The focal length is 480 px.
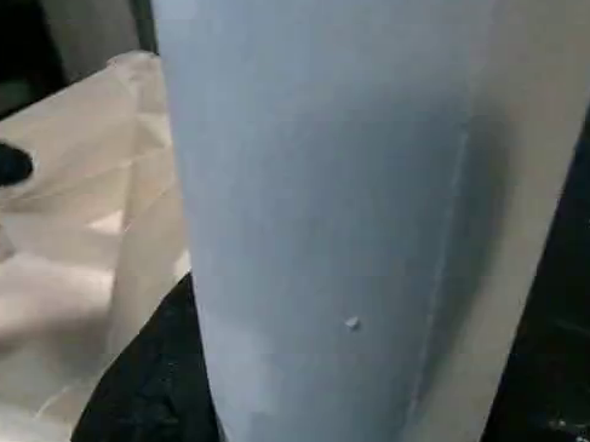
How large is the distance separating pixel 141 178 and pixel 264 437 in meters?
0.36

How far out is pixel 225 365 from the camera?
65 mm

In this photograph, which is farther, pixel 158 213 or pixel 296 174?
pixel 158 213

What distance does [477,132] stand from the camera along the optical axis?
0.04m

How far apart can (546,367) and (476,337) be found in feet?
0.07

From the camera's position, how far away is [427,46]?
4.1cm

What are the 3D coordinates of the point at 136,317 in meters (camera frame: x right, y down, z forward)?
(-0.083, 0.051, 0.251)

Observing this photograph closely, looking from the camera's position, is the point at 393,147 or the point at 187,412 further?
the point at 187,412

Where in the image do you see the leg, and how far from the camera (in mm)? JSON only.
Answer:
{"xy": [366, 189], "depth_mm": 47}

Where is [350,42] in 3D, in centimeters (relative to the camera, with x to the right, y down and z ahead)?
(0.5, -1.5, 4.1)

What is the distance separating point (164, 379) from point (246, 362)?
15mm

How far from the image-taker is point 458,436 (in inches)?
2.68

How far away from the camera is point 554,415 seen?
0.06 m

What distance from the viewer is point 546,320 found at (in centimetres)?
25.6

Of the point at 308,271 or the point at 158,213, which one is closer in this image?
the point at 308,271

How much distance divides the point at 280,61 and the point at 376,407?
1.68 inches

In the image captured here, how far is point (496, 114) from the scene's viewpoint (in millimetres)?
45

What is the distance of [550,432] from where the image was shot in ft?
0.20
